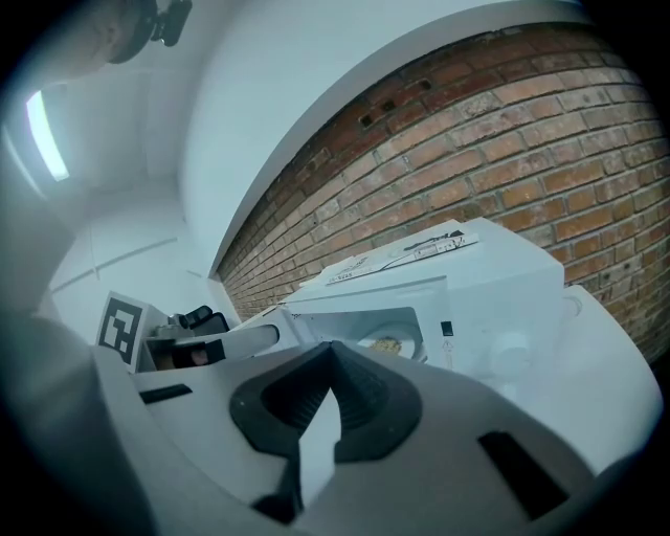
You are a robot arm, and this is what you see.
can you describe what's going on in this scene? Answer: a gripper with dark fingers is in front of an open white microwave that has a plate of food inside. there's a brick wall behind it and some printed papers lying on top. off to the left there's a black and white square marker and a bright ceiling light.
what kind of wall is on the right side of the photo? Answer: a reddish-brown brick wall
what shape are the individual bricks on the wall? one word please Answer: rectangular
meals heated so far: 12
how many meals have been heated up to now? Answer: 12 meals have been heated so far.
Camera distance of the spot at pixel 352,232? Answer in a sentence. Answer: The spot at pixel 352,232 sits 51.8 cm from the camera.
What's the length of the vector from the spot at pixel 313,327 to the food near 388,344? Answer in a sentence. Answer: In the real scene, the spot at pixel 313,327 and the food near 388,344 are separated by 19.9 cm, point to point.
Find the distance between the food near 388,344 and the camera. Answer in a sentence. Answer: The photo places the food near 388,344 at a depth of 35.3 cm.
